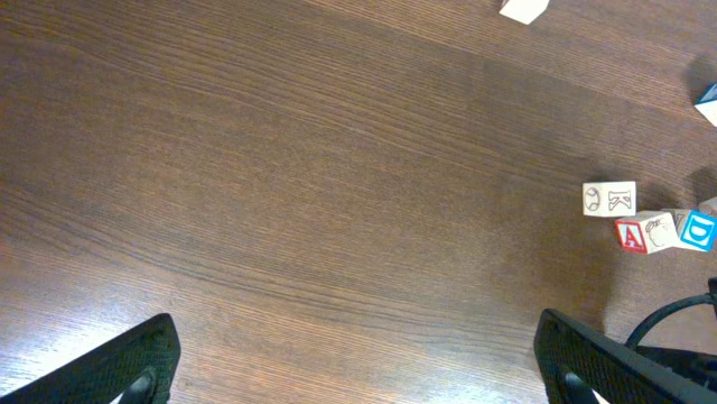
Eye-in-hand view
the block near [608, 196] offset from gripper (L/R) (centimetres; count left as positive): -21.9
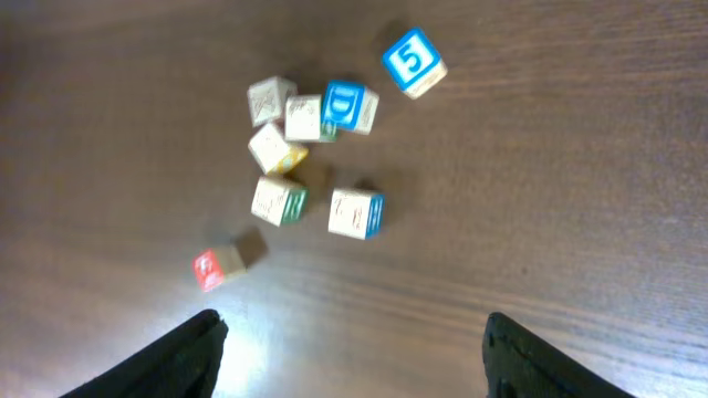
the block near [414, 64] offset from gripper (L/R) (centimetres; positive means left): -4.1
